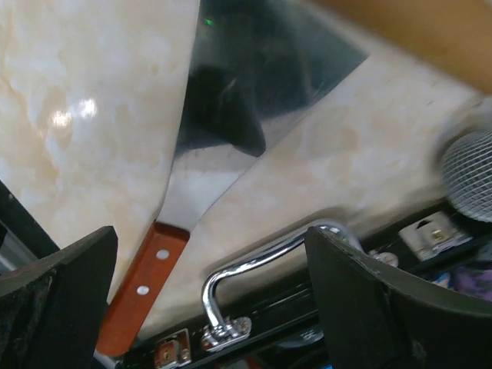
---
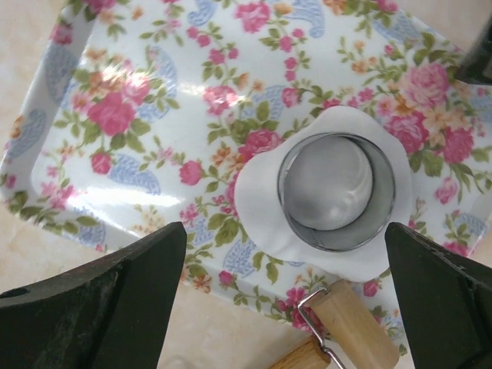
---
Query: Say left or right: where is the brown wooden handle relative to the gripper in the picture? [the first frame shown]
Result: Left.
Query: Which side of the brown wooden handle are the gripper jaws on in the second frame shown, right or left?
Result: Left.
